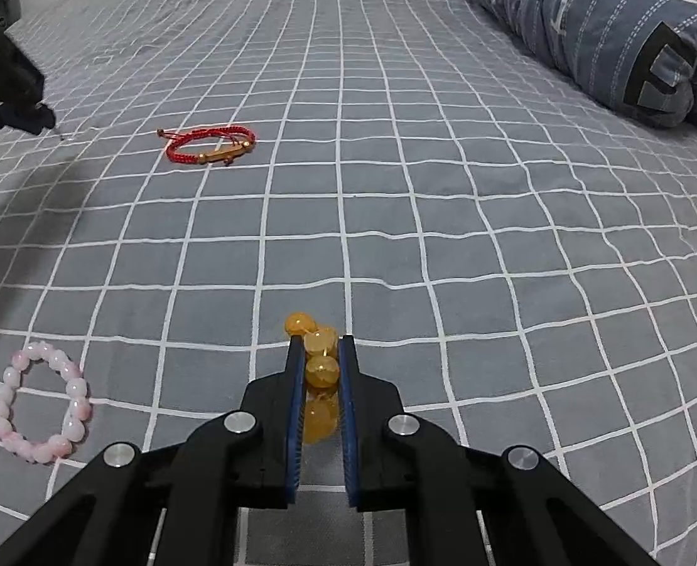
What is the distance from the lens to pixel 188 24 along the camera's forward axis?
58.7 centimetres

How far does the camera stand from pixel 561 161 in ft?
0.94

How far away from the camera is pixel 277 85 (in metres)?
0.38

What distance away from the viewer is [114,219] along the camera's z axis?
238 mm

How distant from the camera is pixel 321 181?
26.7cm

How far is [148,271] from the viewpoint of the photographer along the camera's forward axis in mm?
213

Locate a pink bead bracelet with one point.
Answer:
[41,401]

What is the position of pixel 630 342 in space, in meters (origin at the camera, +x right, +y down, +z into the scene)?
(0.171, 0.039, 0.187)

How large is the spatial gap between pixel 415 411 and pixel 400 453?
4.20 inches

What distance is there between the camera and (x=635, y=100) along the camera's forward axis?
1.161 ft

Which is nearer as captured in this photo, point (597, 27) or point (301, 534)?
point (301, 534)

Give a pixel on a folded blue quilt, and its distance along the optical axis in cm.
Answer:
(603, 9), 31.2 cm

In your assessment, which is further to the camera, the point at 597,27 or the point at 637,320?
the point at 597,27

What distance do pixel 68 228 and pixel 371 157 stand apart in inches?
9.46

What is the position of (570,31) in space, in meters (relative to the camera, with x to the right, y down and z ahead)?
(0.320, -0.342, 0.389)

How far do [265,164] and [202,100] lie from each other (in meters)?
0.16

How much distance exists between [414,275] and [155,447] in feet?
0.54

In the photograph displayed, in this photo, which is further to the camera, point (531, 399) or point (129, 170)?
point (129, 170)

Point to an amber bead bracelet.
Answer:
(320, 368)

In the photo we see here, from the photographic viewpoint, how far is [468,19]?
63.0 cm
